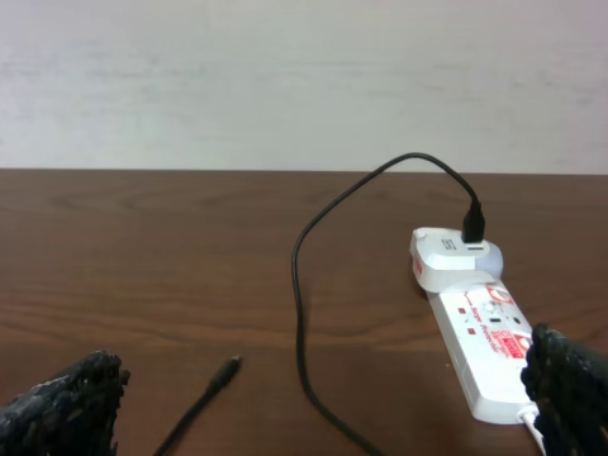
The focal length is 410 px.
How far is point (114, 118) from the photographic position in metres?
0.587

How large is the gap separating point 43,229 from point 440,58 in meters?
0.521

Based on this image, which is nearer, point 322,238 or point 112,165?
point 322,238

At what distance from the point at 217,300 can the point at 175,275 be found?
0.058 m

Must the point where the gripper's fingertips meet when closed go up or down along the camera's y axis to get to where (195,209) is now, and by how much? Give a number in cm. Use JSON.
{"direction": "up", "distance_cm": 5.7}

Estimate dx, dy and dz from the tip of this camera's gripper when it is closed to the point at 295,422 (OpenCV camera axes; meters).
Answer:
(-0.006, 0.090, 0.169)

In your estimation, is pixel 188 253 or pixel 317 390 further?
pixel 188 253

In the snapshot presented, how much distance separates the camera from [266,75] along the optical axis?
0.546m

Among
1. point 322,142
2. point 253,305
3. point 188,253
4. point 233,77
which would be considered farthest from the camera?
point 322,142

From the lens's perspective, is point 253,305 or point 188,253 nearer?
point 253,305

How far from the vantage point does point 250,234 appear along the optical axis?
0.455 metres

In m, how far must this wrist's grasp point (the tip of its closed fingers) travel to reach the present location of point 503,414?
0.219

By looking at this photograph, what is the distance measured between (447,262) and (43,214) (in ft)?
1.498

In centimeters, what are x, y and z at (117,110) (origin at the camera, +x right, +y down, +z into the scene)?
(-26.5, -16.6, 58.2)

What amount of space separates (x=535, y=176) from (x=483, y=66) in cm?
18.2

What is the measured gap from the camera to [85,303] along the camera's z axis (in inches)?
14.15

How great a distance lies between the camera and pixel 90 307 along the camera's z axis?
355 millimetres

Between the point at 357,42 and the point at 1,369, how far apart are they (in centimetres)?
49.7

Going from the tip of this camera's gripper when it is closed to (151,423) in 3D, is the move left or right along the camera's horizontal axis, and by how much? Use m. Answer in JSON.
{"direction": "left", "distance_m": 0.098}

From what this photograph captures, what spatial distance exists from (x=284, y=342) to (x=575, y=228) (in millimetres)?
374

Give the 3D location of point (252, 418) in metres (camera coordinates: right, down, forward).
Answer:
(-0.033, 0.124, 0.266)

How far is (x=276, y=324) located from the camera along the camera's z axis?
33.8cm

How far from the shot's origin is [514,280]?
1.272ft

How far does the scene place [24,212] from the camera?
0.493 m

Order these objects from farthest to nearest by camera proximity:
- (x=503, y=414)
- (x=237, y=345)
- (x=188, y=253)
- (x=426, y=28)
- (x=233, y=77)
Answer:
1. (x=233, y=77)
2. (x=426, y=28)
3. (x=188, y=253)
4. (x=237, y=345)
5. (x=503, y=414)

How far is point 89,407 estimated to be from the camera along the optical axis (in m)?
0.083

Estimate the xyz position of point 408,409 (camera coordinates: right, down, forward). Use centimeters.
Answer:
(7.0, 12.1, 27.2)
